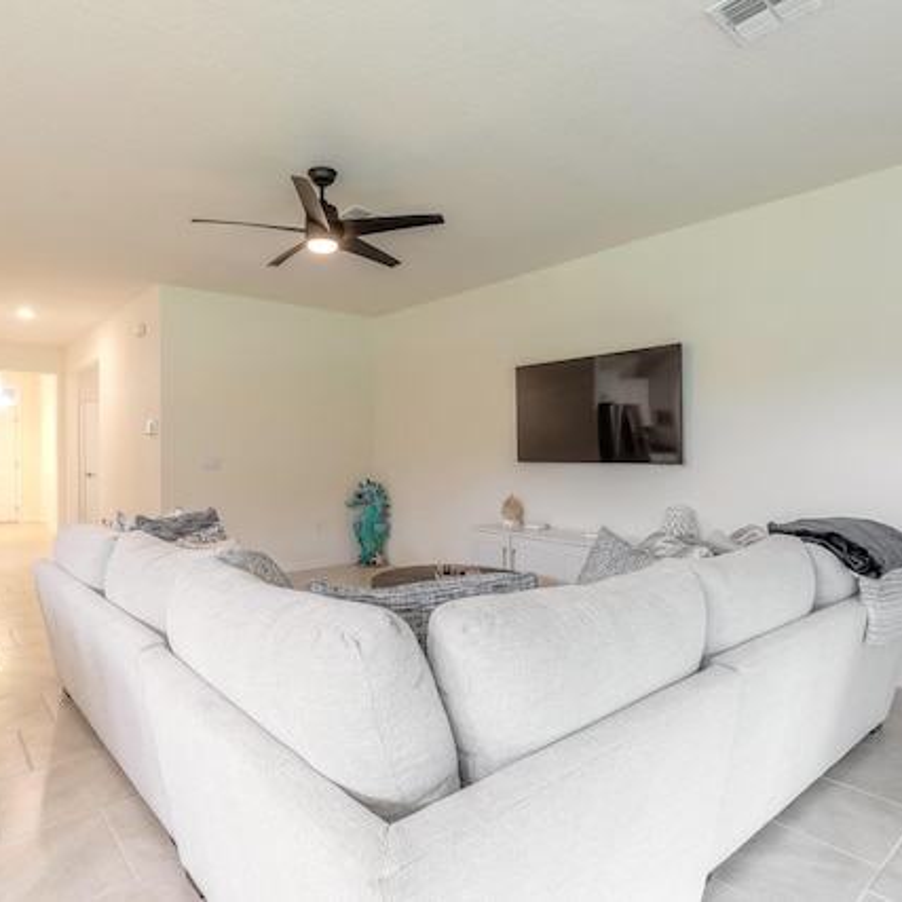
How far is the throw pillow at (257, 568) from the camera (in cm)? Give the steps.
Edge pixels: (221, 551), (293, 586)
Real size ≈ 24.4 cm
Size in the image = sqrt((293 - 221)^2 + (586 - 551)^2) = 80 px
Focal length ≈ 610 px
Distance = focal length * real size / size in the image = 610 * 24.4 / 80 = 186.1 cm
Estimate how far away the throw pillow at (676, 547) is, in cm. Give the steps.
Edge pixels: (637, 546), (709, 544)
Real size ≈ 26.6 cm
Size in the image = sqrt((709 - 637)^2 + (546 - 544)^2) = 72 px
Distance = focal length * real size / size in the image = 610 * 26.6 / 72 = 225.4 cm
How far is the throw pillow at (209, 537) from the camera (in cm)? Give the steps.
Edge pixels: (178, 544), (223, 525)
Real size ≈ 22.9 cm
Size in the image = sqrt((223 - 178)^2 + (544 - 525)^2) = 49 px
Distance = focal length * real size / size in the image = 610 * 22.9 / 49 = 285.1 cm
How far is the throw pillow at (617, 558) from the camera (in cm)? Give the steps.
Edge pixels: (597, 531), (654, 562)
Real size ≈ 23.3 cm
Size in the image = sqrt((654 - 597)^2 + (562 - 531)^2) = 65 px
Distance = focal length * real size / size in the image = 610 * 23.3 / 65 = 218.7 cm
